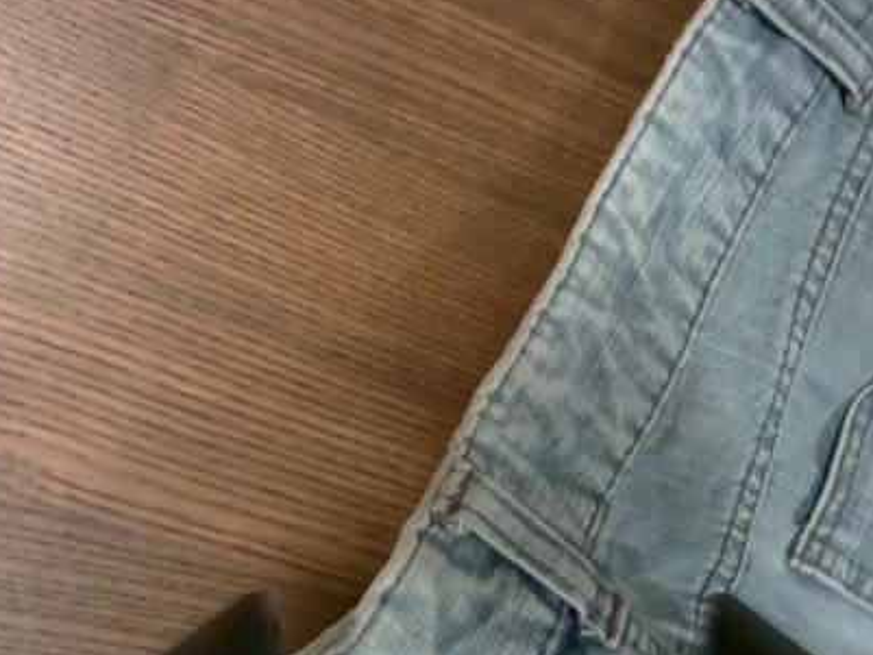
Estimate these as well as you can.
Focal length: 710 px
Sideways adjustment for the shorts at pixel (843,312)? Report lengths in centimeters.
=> right 9.9
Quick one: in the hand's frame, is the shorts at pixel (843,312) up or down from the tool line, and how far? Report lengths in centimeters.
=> up 0.1
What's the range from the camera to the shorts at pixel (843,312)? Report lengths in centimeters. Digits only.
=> 20.0
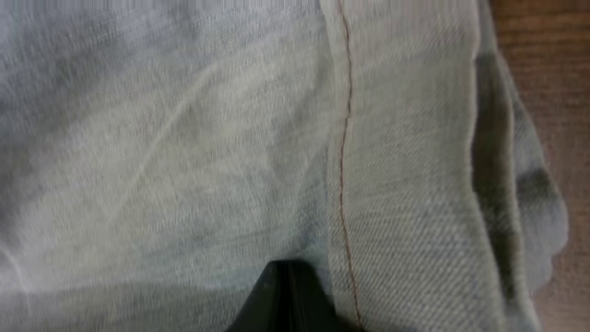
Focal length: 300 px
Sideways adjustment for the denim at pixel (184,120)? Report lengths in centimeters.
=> left 3.4
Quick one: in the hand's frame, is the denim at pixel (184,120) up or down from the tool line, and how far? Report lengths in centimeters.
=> up 4.4
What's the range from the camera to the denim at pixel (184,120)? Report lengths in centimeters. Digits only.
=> 9.5
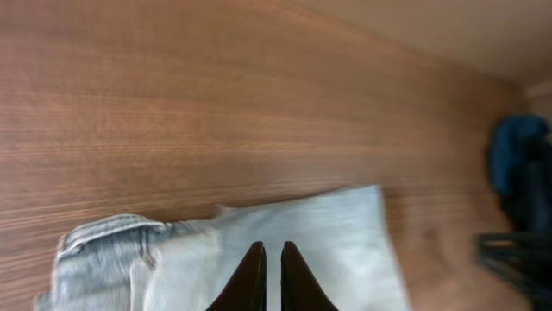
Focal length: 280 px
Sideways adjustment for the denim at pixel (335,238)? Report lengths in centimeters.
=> right 5.8
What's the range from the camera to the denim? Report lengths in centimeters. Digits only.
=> 27.3
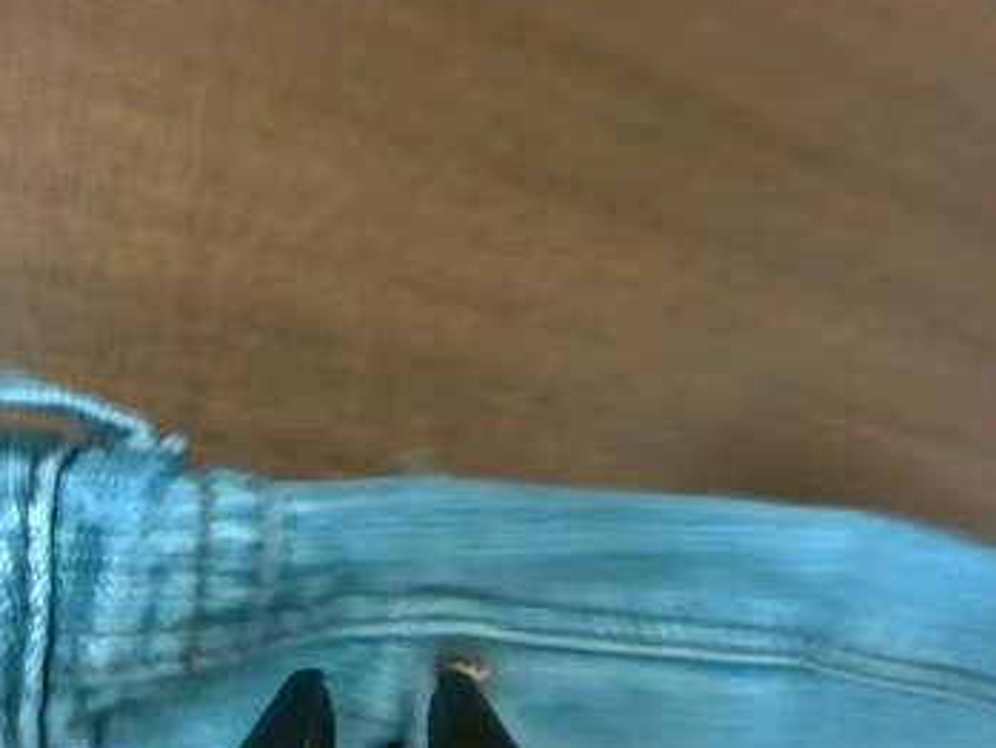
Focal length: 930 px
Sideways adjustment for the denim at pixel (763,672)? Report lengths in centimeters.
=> right 8.3
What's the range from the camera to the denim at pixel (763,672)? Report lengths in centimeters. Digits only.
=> 20.5
